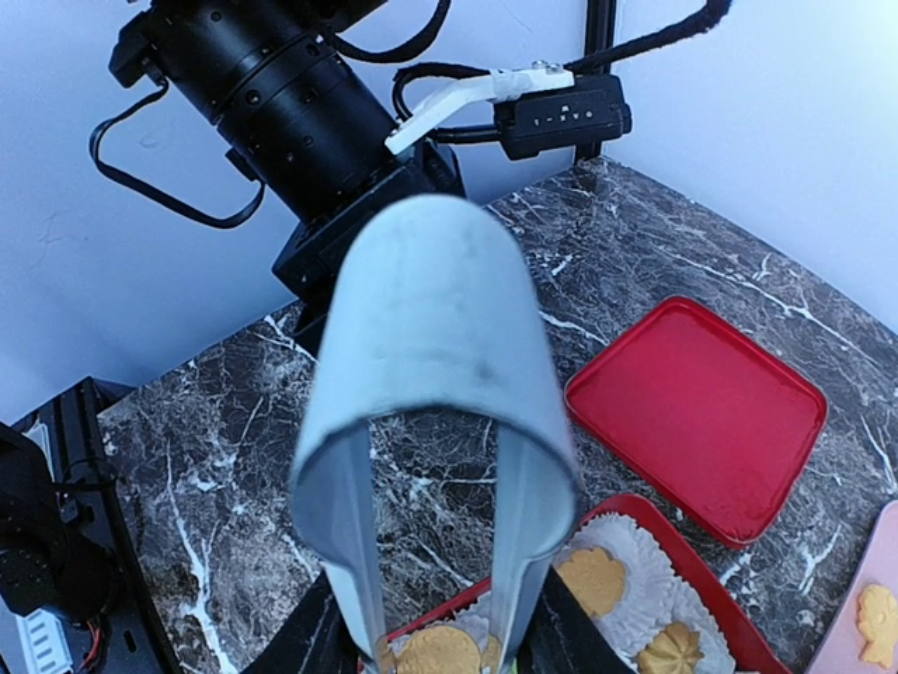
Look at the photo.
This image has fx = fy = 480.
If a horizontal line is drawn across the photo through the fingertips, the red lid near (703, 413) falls above it.
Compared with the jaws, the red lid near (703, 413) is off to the right.
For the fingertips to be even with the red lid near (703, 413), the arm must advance 21.6 cm.
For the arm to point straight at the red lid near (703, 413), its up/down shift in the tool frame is 11.1 cm down.
